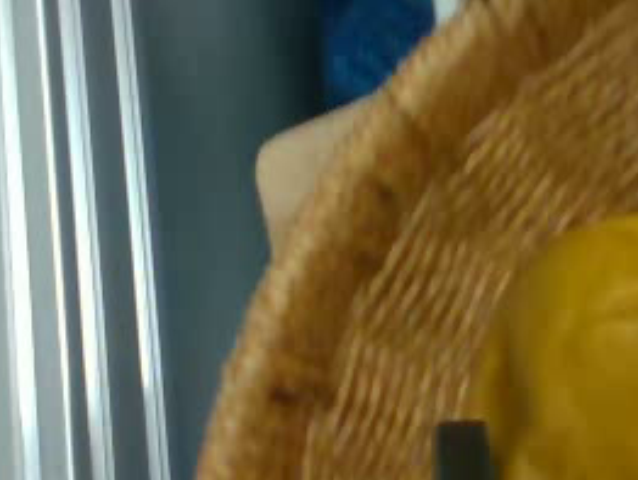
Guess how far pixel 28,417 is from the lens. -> 0.425 meters
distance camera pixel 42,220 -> 0.440 meters
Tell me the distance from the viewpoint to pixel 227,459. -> 0.266 meters
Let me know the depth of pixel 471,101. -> 0.268 meters
